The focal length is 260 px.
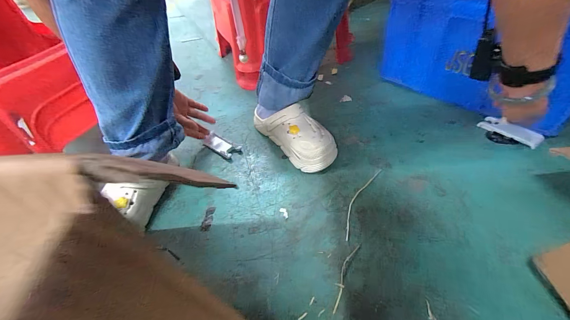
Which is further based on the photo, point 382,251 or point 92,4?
point 382,251

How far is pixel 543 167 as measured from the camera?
0.464m

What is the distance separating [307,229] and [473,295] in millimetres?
232

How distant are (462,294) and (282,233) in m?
0.255

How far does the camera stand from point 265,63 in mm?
475

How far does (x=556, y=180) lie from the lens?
1.452 ft

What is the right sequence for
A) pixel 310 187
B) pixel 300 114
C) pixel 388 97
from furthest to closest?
pixel 388 97 > pixel 300 114 > pixel 310 187

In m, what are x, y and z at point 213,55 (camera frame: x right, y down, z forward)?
(-0.299, -0.437, 1.064)

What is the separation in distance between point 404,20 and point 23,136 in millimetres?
787

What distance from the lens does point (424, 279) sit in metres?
0.347

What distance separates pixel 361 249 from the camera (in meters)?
0.382

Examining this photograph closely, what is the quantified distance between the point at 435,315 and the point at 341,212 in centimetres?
18.0

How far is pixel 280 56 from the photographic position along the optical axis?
0.448 m

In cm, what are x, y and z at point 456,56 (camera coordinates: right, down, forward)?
(37.4, -22.6, 55.6)

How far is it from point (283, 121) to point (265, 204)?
169mm

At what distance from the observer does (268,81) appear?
1.584ft

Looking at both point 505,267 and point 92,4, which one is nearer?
point 92,4

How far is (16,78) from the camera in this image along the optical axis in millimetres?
398

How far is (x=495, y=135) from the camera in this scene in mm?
529

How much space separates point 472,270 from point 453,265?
0.022 meters

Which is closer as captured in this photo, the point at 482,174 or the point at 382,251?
the point at 382,251

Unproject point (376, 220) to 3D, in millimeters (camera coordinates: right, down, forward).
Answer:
(150, 100, 420)

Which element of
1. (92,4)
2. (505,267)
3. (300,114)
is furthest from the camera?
(300,114)
